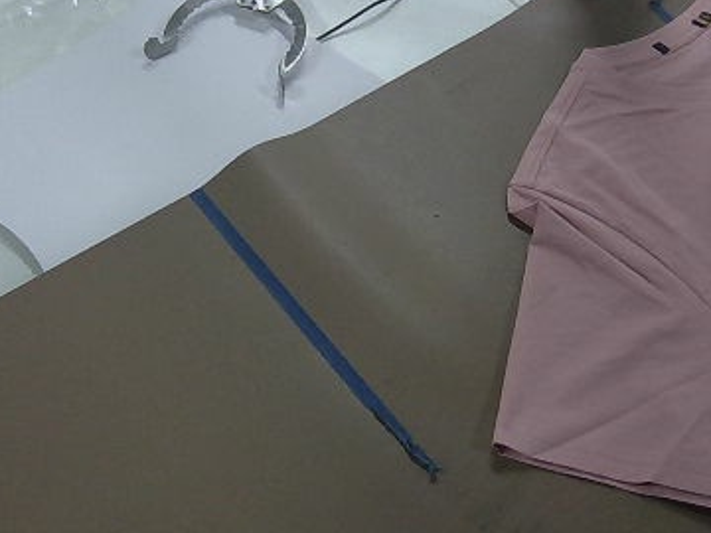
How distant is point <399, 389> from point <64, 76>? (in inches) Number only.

18.1

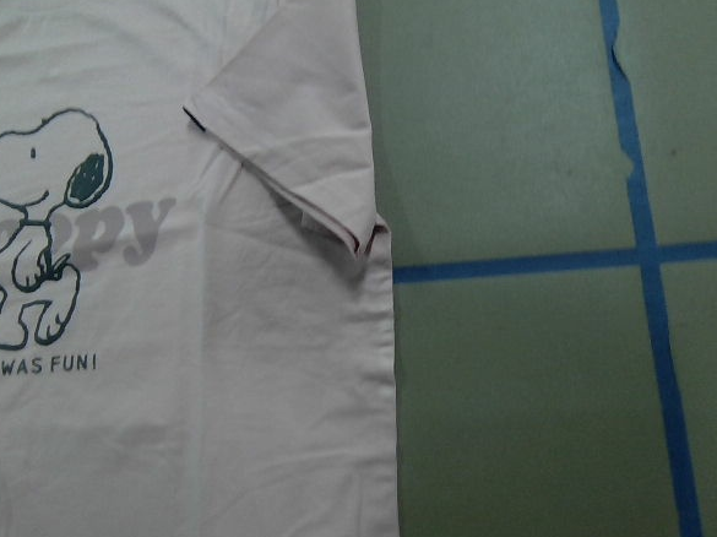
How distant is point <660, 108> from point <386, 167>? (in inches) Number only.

6.1

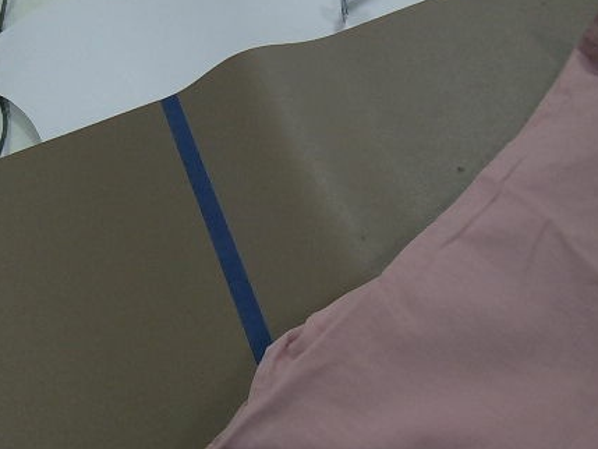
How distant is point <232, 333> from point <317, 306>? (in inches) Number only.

1.6

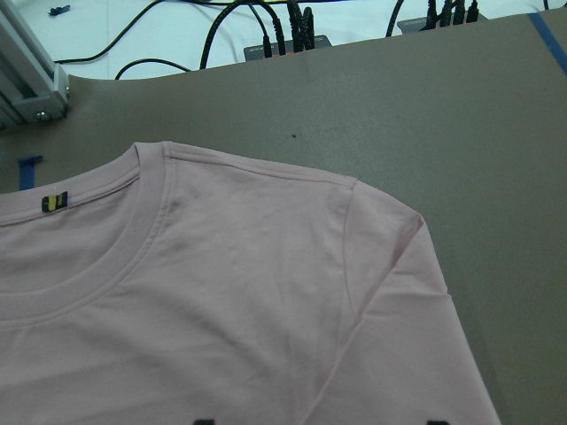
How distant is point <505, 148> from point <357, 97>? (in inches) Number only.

4.3

